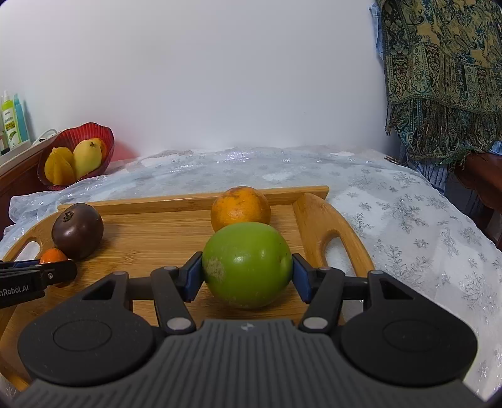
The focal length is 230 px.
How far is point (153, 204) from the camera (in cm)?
26.4
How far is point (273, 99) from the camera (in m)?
0.53
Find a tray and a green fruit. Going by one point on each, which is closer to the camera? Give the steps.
Tray: at (149, 234), depth ≈ 23.1 cm
Green fruit: at (246, 260), depth ≈ 11.0 cm
Depths: 11.0 < 23.1
Closer: green fruit
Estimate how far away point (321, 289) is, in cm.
7.8
